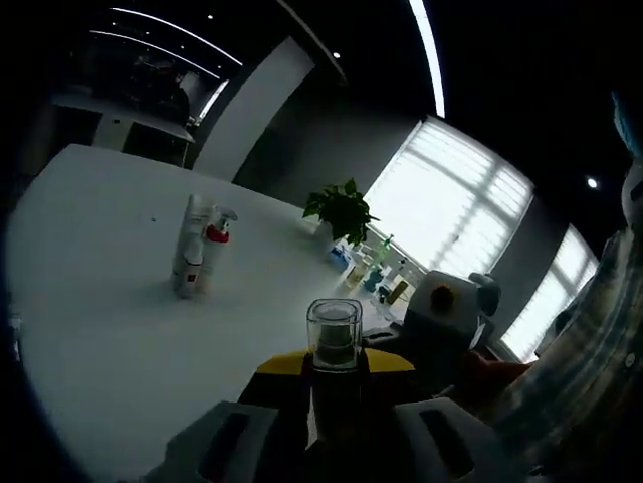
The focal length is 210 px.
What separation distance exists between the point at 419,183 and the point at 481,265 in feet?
3.915

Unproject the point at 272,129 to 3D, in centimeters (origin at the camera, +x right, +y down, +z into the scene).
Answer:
(-101.7, -218.3, 314.1)

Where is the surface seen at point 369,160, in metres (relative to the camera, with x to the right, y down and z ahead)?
(0.488, -1.204, 2.503)

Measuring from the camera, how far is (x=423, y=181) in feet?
7.363

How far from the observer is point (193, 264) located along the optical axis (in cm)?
28.8

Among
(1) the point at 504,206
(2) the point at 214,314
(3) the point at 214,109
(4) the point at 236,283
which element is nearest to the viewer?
(2) the point at 214,314

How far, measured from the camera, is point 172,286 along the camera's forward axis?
30.8 centimetres

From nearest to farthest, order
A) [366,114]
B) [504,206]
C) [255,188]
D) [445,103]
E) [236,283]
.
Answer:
[236,283] → [445,103] → [504,206] → [366,114] → [255,188]

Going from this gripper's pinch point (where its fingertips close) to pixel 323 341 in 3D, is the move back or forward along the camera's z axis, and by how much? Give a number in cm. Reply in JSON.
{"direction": "back", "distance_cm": 2.7}

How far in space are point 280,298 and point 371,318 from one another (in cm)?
36.5

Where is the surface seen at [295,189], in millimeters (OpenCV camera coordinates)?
(-505, -932, 2925)

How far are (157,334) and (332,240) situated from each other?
901 millimetres

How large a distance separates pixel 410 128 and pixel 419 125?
13.6 centimetres

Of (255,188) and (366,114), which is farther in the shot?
(255,188)

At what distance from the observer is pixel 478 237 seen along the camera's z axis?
195.4 centimetres

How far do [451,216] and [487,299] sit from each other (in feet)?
7.704

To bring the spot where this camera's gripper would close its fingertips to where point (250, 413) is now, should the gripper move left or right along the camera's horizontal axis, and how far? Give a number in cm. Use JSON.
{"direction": "left", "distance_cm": 2.4}

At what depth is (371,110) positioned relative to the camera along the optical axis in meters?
2.478

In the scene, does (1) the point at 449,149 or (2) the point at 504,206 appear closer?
(2) the point at 504,206

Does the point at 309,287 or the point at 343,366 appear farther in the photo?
the point at 309,287

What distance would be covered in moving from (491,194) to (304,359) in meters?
2.676

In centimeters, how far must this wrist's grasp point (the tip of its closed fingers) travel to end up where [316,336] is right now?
2.8

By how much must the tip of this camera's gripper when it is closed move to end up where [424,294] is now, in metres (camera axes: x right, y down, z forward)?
(0.088, -0.014, 0.055)

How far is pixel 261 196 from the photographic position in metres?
1.276

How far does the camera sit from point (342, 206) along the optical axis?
1064mm

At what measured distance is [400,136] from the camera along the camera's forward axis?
232.5 centimetres

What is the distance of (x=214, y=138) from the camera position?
2.042 metres
